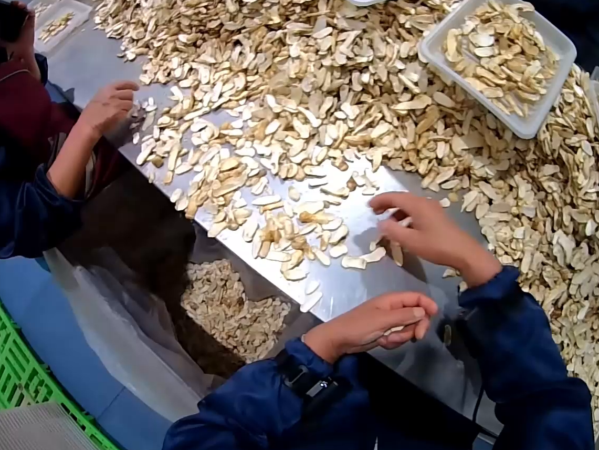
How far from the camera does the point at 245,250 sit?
0.453 meters

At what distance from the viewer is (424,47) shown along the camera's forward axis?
0.380 m

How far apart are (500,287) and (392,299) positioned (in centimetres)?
13.5

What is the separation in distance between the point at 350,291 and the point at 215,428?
260 millimetres

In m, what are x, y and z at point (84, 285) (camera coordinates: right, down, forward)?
(-0.392, 0.118, 0.490)

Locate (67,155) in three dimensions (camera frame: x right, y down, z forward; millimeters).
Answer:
(-366, -104, 403)

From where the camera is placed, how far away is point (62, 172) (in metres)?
0.399

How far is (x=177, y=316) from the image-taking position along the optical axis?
956 millimetres

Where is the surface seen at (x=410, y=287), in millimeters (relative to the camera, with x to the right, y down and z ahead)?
(164, 92, 447)

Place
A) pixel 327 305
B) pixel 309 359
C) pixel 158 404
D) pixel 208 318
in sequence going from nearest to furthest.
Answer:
pixel 309 359 → pixel 327 305 → pixel 158 404 → pixel 208 318

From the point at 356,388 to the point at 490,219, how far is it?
35.0 cm

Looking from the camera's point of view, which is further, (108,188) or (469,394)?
(108,188)

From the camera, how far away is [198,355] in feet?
3.128

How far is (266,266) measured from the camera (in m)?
0.452

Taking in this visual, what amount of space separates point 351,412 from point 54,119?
0.761m

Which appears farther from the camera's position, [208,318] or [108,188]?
[208,318]

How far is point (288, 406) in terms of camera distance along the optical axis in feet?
1.221

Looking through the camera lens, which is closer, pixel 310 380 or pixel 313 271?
pixel 310 380

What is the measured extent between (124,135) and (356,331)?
0.506 metres

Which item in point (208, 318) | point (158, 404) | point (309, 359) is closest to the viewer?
point (309, 359)

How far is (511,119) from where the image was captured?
0.352 m

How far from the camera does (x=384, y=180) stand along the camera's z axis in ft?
1.633

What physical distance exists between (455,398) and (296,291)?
0.986 feet
